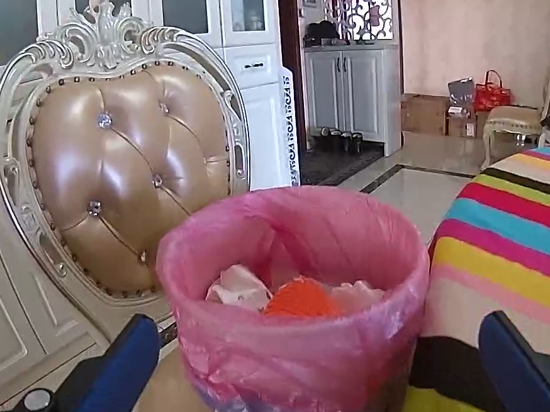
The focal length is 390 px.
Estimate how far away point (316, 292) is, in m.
0.37
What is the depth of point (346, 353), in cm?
25.2
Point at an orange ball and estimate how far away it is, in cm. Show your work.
Position in the image: (303, 299)
Edges: (272, 295), (333, 299)
Size in the image = sqrt((333 - 272)**2 + (299 - 295)**2) = 61 px
Actual size ~ 6.0 cm
Depth = focal length * actual size / size in the image = 390 * 6.0 / 61 = 38.4 cm
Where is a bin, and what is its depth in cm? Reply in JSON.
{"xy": [296, 330], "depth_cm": 24.3}
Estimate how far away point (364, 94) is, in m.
3.29
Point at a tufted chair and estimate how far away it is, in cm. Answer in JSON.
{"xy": [133, 173], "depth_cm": 55.6}
